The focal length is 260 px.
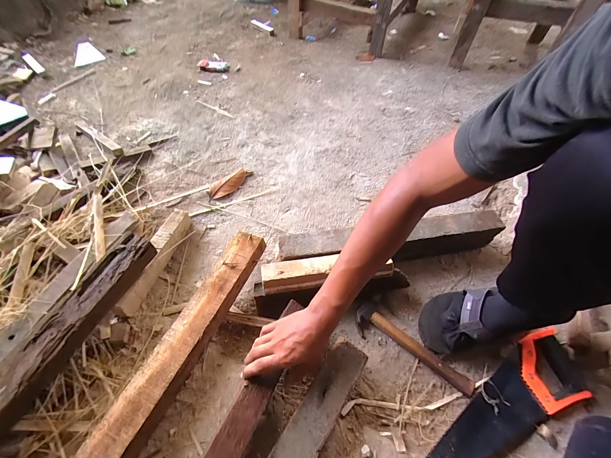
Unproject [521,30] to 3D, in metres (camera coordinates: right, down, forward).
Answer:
(1.206, -1.112, 1.465)

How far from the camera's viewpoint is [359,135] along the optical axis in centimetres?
91.5

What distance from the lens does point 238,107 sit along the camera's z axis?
100.3 centimetres

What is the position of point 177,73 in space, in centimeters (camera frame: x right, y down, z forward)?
(-53.4, -65.2, 109.7)

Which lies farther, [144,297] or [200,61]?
[200,61]

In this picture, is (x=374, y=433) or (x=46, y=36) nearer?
(x=374, y=433)

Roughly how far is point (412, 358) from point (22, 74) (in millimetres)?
1651

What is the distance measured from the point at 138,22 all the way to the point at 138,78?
43.7 centimetres

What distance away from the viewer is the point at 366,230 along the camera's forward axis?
399 millimetres

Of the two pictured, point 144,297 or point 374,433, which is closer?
point 374,433

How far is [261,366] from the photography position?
40.2cm

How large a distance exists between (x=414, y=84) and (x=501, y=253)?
0.829m

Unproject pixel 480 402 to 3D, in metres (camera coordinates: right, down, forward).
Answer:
(0.313, 0.310, 0.468)

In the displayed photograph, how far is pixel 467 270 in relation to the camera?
637mm

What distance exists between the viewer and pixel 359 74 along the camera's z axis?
3.853ft

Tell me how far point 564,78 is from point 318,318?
0.384 metres

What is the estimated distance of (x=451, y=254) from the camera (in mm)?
665

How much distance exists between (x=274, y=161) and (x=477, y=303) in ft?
2.159

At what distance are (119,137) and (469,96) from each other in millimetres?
1325

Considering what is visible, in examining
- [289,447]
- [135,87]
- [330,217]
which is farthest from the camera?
[135,87]

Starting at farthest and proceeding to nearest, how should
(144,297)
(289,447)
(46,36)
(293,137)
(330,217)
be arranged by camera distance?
(46,36)
(293,137)
(330,217)
(144,297)
(289,447)

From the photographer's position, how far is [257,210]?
728 mm

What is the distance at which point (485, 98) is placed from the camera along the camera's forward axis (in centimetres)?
107.3
